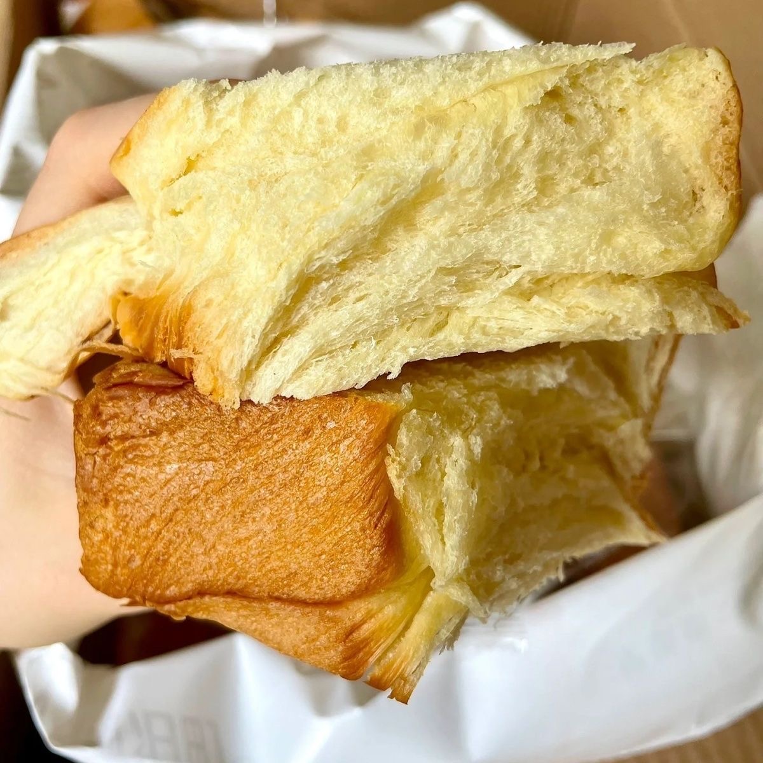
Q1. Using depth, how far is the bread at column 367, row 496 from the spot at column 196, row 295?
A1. Around 1.8in.

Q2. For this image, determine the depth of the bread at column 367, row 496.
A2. That's 6.9in.

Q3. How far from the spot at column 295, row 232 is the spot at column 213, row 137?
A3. Approximately 0.9in.

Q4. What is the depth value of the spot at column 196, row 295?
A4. Around 7.0in.

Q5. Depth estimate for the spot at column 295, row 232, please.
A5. Approximately 6.4in.

